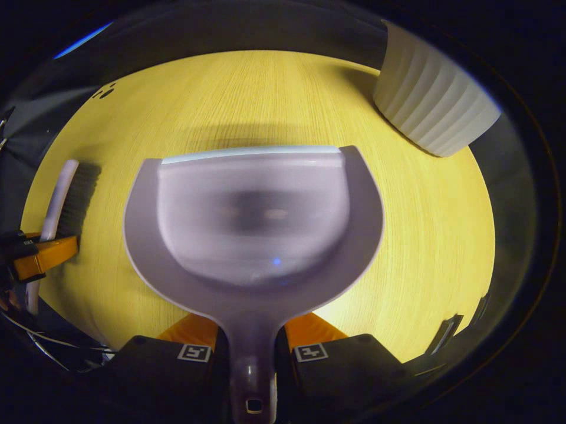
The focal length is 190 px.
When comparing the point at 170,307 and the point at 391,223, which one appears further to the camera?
the point at 391,223

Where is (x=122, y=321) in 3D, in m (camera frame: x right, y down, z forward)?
(-0.181, 0.150, 0.122)

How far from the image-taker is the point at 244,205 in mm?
152

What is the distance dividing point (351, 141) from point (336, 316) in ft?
0.77

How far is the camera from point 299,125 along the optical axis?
222mm

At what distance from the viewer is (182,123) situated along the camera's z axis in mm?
205

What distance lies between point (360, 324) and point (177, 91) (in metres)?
0.45

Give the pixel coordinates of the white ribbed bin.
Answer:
(432, 108)

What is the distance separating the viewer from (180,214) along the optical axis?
14.4 cm

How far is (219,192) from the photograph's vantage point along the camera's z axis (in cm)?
15.1

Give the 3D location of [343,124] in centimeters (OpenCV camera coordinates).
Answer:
(9.1, -13.9, 23.3)

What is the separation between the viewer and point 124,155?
18.0 centimetres

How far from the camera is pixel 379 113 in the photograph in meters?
0.25

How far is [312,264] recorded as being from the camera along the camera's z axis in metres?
0.15

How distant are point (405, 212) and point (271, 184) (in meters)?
0.18

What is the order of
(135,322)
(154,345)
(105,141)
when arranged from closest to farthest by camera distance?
(154,345), (135,322), (105,141)

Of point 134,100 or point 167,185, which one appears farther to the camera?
point 134,100

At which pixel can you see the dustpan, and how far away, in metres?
(253, 218), 0.151 metres

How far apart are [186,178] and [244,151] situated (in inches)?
2.26
